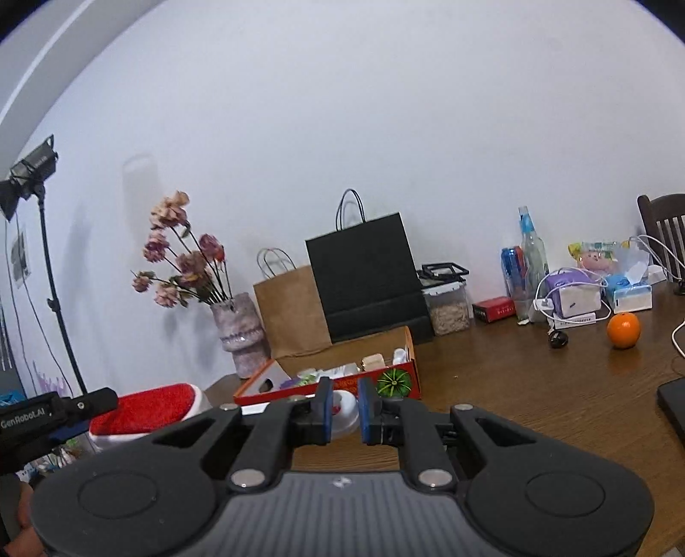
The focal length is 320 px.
What is the depth value of the jar @ (448, 309)?
30.3 inches
how far is the black paper bag @ (368, 279) from the jar @ (448, 309) in real life
8.4 inches
The brown wooden table @ (535, 386) — depth?
15.9 inches
What distance is pixel (140, 72) from the camera at?
35.0 inches
The open red cardboard box @ (398, 381) to the brown wooden table @ (535, 386), how far?
8.6 inches
